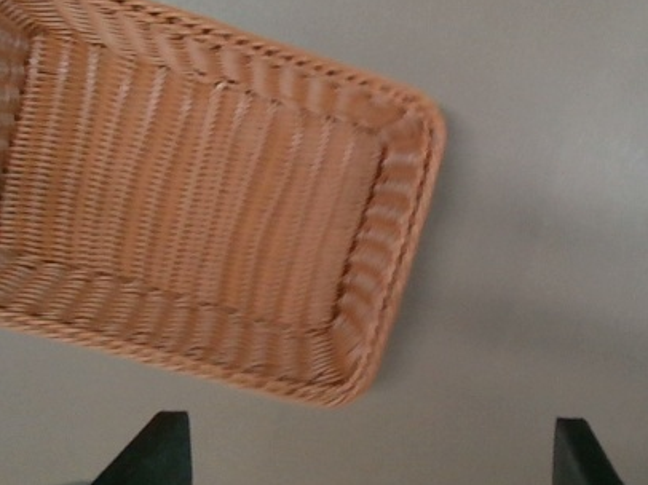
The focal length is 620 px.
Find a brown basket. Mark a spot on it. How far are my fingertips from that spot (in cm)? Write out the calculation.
Where the fingertips would meet: pixel (373, 451), depth ~ 16.4 cm
Brown basket: pixel (157, 185), depth ~ 48.1 cm
Forward = object depth - fingertip depth = 48.1 - 16.4 = 31.7 cm
Right of the fingertips ~ -18.8 cm
Down from the fingertips ~ -8.7 cm
Distance = sqrt(forward**2 + right**2 + down**2) = sqrt(31.7**2 + (-18.8)**2 + (-8.7)**2) = 37.9 cm
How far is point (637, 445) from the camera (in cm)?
57.4
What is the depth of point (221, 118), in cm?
47.8
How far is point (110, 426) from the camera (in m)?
0.512
